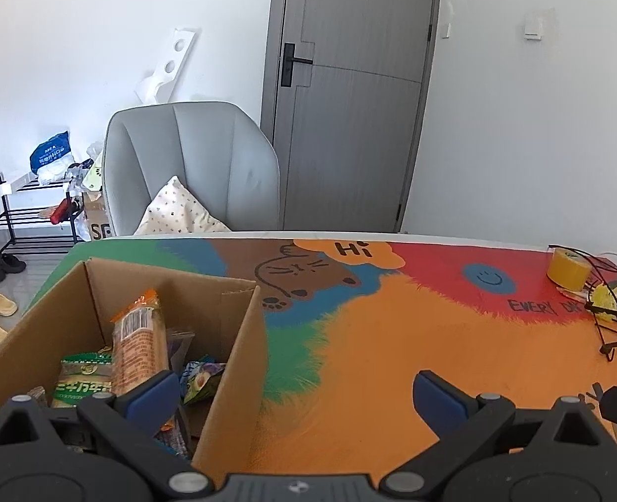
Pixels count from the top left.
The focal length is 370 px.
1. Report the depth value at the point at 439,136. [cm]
That's 173.1 cm.
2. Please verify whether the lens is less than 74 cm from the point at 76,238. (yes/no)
No
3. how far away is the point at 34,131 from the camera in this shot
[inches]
Approximately 62.0 in.
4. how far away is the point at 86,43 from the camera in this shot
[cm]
It's roughly 143.1 cm from the lens.
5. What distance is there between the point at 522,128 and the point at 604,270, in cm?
My estimate is 69.3 cm.
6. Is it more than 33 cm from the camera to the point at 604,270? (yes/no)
Yes
